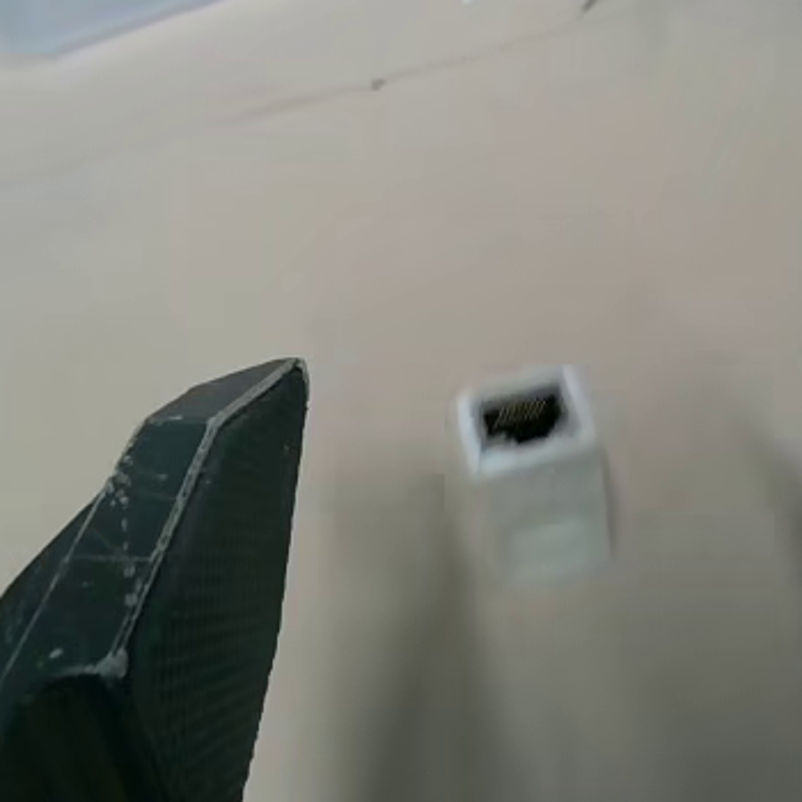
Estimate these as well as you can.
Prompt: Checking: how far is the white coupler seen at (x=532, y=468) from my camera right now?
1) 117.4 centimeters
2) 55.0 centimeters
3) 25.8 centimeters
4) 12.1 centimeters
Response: 4

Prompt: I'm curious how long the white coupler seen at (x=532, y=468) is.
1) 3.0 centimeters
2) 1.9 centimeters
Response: 1

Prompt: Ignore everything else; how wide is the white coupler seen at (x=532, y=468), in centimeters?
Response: 1.8 centimeters

